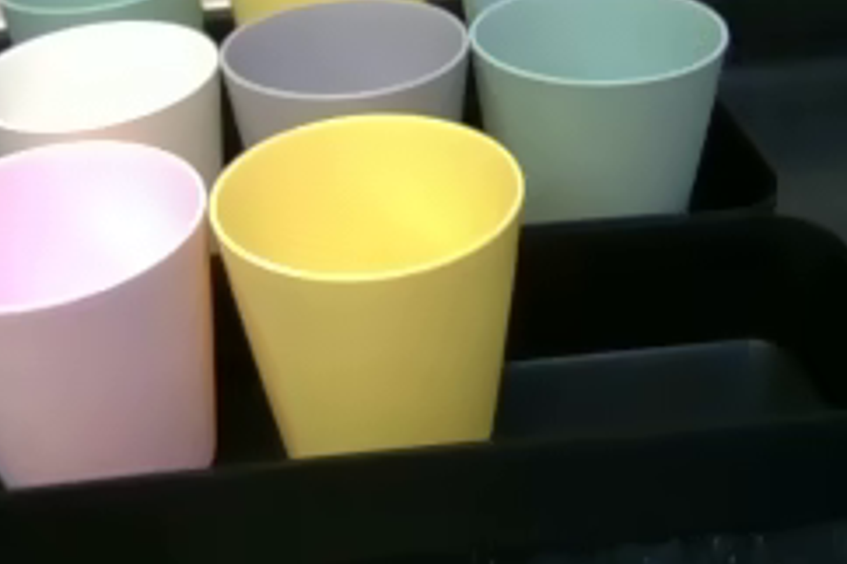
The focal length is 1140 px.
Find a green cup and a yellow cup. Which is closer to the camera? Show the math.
Green cup: pixel (596, 54), depth ~ 41.8 cm
Yellow cup: pixel (369, 201), depth ~ 32.9 cm
Compare the depths: 32.9 < 41.8
Closer: yellow cup
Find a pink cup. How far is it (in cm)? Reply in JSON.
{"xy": [43, 250], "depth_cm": 32.2}
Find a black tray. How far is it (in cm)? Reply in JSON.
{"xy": [712, 387], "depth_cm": 35.4}
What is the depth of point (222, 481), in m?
0.278
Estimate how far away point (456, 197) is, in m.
0.320
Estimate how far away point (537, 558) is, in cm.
30.2
